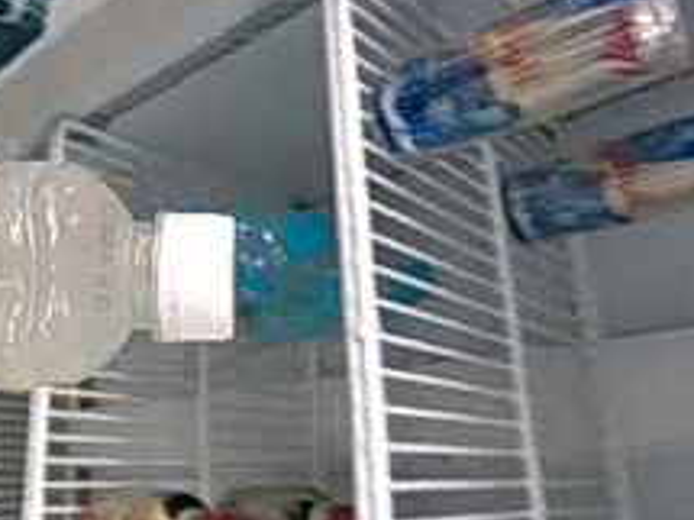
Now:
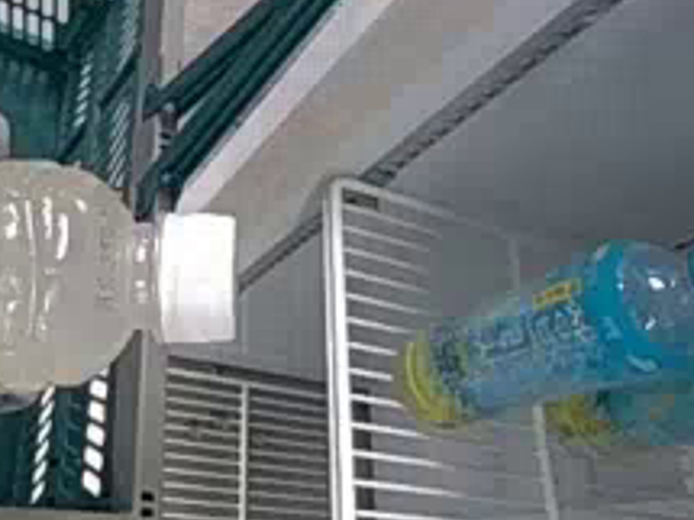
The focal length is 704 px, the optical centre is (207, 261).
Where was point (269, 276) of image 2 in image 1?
hidden
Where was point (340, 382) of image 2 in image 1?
hidden
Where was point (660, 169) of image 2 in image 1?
[306, 142]
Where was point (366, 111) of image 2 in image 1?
[86, 72]
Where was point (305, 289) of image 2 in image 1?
hidden
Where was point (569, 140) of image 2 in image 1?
[242, 114]
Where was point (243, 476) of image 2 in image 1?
out of view
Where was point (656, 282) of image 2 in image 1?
[266, 235]
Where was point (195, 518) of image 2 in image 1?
out of view
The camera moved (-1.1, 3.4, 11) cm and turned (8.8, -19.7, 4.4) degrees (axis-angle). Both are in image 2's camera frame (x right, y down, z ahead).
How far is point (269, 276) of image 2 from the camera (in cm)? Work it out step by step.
Match in image 1: hidden, so can't triangulate
Depth ≈ 67.2 cm
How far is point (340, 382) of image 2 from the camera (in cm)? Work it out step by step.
Match in image 1: hidden, so can't triangulate
Depth ≈ 43.9 cm
